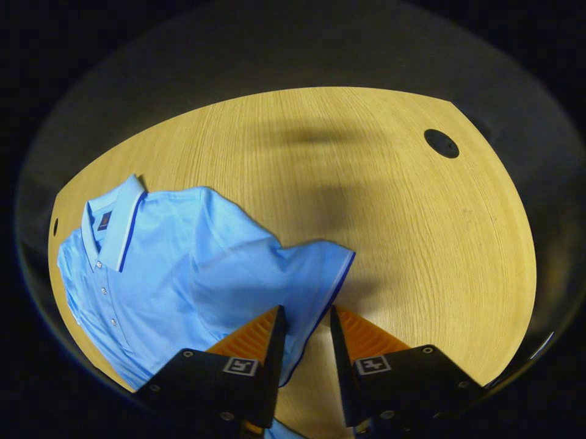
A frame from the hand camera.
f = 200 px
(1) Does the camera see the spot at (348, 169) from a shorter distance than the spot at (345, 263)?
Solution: no
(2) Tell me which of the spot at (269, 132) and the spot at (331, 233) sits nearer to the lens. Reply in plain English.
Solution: Between the spot at (269, 132) and the spot at (331, 233), the lens is nearest to the spot at (331, 233).
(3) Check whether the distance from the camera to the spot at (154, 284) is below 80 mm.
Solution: no
